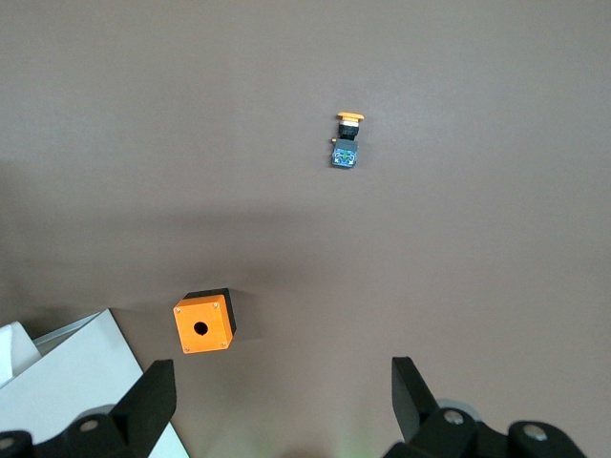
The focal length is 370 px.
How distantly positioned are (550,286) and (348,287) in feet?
1.080

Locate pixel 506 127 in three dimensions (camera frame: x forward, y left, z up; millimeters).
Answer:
(551, -299, 155)

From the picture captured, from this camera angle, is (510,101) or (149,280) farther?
(149,280)

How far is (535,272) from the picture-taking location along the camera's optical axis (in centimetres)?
59.5

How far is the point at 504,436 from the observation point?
0.339ft

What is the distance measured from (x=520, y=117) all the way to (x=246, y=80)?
1.356 feet

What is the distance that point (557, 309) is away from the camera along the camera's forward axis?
1.989 ft

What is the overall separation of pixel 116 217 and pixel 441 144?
525 millimetres

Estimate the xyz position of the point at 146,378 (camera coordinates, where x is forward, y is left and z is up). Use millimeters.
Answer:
(131, 58, -53)

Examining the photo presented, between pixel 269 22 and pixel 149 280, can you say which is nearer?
pixel 269 22

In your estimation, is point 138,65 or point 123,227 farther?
point 123,227

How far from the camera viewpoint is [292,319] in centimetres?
62.2

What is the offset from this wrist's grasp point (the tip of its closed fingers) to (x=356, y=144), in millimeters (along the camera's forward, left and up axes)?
(372, -82, 185)

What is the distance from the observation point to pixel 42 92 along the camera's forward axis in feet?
1.838

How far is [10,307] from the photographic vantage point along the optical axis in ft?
2.069

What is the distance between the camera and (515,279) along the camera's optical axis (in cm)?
59.8

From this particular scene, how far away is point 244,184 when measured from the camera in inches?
22.83

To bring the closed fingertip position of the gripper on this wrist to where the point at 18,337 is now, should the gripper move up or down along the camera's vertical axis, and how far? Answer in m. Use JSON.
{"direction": "down", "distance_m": 0.075}

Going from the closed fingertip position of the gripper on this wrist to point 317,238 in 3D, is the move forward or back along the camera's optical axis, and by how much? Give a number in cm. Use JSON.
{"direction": "forward", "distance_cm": 43.0}

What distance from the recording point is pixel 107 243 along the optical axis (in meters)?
0.605

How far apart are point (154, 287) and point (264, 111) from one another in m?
0.342

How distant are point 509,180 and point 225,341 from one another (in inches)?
19.75

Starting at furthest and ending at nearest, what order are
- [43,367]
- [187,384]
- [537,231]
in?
1. [187,384]
2. [537,231]
3. [43,367]

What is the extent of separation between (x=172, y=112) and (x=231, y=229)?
0.201 meters

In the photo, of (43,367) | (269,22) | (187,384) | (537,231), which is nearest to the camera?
(43,367)

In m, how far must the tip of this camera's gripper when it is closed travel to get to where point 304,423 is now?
0.575

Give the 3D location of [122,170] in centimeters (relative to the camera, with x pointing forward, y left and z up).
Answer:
(58.1, 29.2, 9.5)
